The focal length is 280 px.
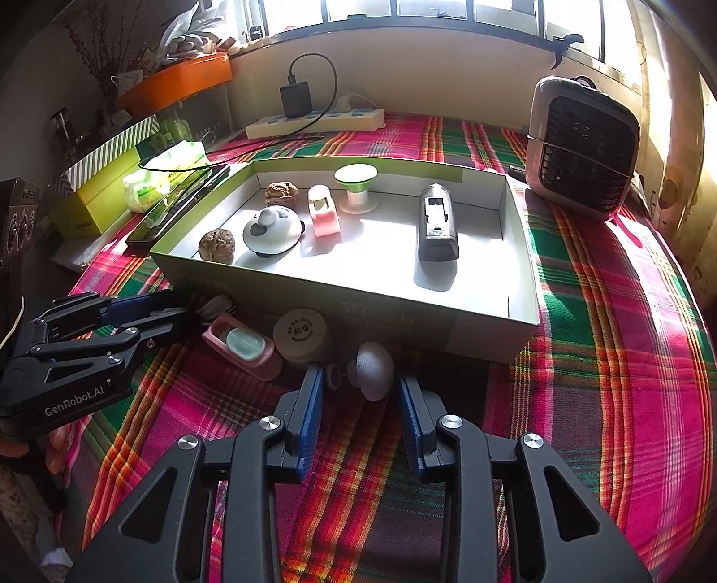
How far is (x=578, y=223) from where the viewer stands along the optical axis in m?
0.197

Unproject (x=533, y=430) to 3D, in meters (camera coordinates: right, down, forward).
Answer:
(0.085, 0.062, 0.101)

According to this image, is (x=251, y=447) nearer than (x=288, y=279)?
Yes

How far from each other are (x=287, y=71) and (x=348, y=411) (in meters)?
0.639

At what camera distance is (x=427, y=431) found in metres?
0.074

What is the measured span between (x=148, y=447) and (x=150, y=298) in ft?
0.326

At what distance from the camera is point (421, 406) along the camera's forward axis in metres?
0.086

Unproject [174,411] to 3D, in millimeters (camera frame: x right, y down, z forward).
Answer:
(-104, 63, 123)

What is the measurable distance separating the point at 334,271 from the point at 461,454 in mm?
135

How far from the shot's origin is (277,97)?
0.475 metres

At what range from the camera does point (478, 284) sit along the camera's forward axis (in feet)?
0.517

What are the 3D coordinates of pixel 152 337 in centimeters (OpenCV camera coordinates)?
(-11.0, 2.0, 11.8)

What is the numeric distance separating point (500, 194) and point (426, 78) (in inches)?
15.08

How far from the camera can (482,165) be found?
0.890 feet

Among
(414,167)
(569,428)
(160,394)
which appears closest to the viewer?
(569,428)

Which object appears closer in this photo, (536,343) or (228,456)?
(228,456)

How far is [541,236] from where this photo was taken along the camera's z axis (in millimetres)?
187

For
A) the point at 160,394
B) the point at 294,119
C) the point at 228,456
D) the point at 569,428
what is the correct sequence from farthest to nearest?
the point at 294,119, the point at 160,394, the point at 569,428, the point at 228,456

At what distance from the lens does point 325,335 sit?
12.7 cm

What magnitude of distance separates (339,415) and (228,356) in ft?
0.206

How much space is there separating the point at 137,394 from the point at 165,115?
0.537 metres

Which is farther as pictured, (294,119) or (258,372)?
(294,119)

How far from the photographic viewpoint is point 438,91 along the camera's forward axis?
39.7 cm
